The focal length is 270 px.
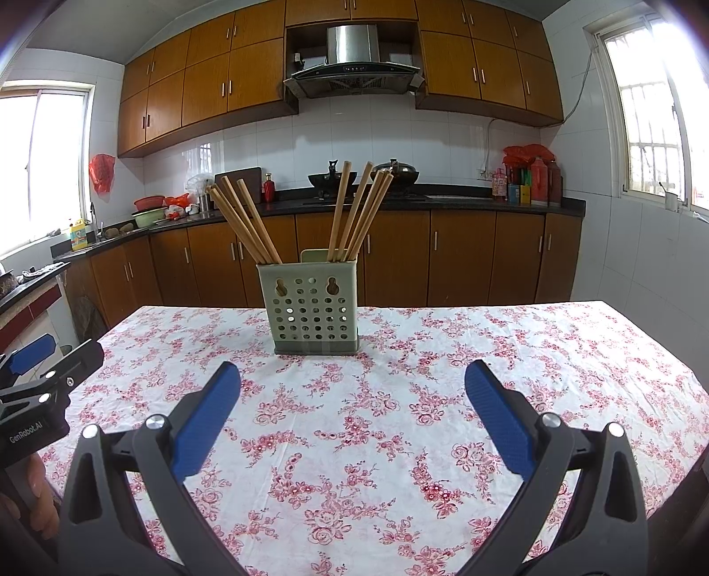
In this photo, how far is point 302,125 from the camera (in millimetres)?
1746

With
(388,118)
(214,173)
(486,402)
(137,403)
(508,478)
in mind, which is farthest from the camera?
(214,173)

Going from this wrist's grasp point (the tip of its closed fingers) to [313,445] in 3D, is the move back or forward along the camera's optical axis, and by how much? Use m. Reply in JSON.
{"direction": "forward", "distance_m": 0.108}

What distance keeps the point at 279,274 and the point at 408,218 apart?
3.986 feet

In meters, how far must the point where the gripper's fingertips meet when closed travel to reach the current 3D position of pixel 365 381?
0.216

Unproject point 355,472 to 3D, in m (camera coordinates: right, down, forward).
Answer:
(0.002, 0.167, 0.206)

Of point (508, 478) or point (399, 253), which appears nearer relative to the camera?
point (508, 478)

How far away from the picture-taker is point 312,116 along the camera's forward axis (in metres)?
1.720

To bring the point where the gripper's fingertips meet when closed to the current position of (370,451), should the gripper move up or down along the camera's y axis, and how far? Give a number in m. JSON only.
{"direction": "down", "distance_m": 0.121}

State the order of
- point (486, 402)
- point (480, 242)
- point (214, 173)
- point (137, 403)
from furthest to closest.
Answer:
point (214, 173) → point (480, 242) → point (137, 403) → point (486, 402)

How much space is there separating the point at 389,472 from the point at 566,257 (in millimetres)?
1925

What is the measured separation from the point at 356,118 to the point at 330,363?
190.9 cm

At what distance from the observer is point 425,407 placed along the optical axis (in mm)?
281

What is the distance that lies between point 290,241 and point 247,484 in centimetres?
141.1

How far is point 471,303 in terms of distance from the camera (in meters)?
1.602

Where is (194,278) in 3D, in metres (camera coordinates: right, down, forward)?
(-1.066, -0.068, 1.604)

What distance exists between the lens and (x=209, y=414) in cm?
8.1

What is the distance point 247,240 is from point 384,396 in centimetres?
25.1

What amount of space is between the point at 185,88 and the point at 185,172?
2.563ft

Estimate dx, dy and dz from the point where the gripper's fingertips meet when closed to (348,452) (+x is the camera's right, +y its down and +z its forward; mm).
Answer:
(-6, 121, 100)

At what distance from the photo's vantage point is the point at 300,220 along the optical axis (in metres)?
1.458

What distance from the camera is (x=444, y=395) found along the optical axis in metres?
0.295

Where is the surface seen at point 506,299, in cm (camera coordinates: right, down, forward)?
(99.5, 6.6, 157.7)

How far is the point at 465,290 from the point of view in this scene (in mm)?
1571

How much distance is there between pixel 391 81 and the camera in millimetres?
1394

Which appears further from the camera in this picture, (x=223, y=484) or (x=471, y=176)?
(x=471, y=176)

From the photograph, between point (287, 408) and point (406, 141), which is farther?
point (406, 141)
